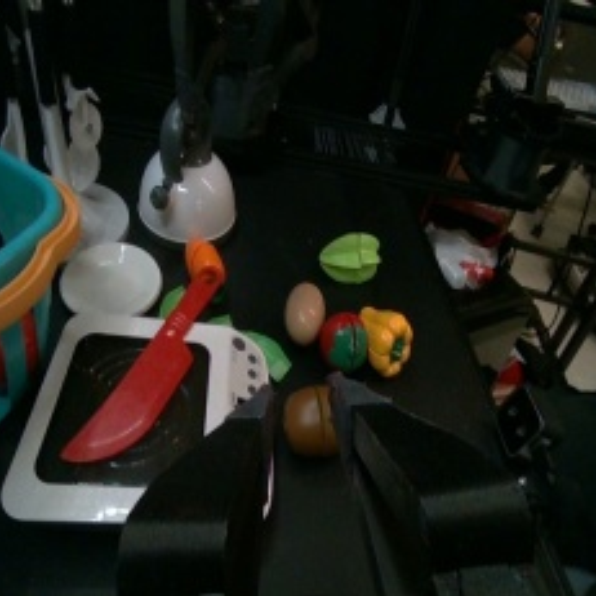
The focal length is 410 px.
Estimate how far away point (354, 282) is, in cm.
55.9
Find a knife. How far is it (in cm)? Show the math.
Pixel: (130, 411)
Edges: (140, 359), (175, 385)
Size in the image = √((175 − 140)² + (385 − 359)²) = 44 px
True size ≈ 3.6 cm
Depth = focal length × true size ÷ size in the image = 410 × 3.6 ÷ 44 = 33.5 cm
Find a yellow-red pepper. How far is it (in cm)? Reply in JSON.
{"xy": [388, 334], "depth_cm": 44.1}
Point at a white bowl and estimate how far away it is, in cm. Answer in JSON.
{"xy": [109, 279], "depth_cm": 44.9}
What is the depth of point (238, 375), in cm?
37.7
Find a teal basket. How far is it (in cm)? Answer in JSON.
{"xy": [11, 215], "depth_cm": 33.6}
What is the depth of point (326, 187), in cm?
71.0
